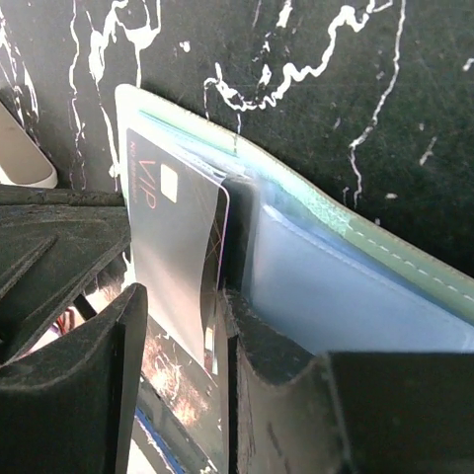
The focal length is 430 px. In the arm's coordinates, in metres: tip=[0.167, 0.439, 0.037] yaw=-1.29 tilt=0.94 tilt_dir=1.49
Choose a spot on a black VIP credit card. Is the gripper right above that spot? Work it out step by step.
Black VIP credit card: at (178, 197)
Going straight down, the gripper lands at: (195, 283)
Offset right in the picture ~ -0.008 m
Offset up in the picture ~ 0.030 m
Picture right, in the arm's axes = (cos(yaw), sin(yaw)) = (cos(-1.29), sin(-1.29)) = (0.277, -0.961)
Picture up, in the arm's axes = (-sin(yaw), cos(yaw)) = (0.961, 0.277)
Move = offset right * picture right + offset up * picture up = -0.008 * (0.277, -0.961) + 0.030 * (0.961, 0.277) = (0.027, 0.016) m
New position = tip + move = (0.167, 0.439) + (0.027, 0.016) = (0.194, 0.455) m
Distance to move = sqrt(0.027**2 + 0.016**2) = 0.031 m
Lined up (within 0.02 m)? 0.031 >= 0.02, so no
